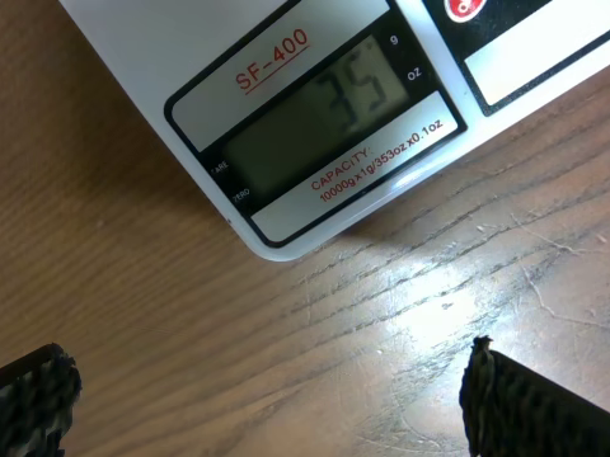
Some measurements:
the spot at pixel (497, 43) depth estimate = 0.11 m.
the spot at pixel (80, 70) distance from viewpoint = 0.13 m.
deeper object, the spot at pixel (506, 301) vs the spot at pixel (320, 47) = The spot at pixel (506, 301).
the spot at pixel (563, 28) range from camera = 0.11 m.
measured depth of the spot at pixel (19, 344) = 0.17 m.
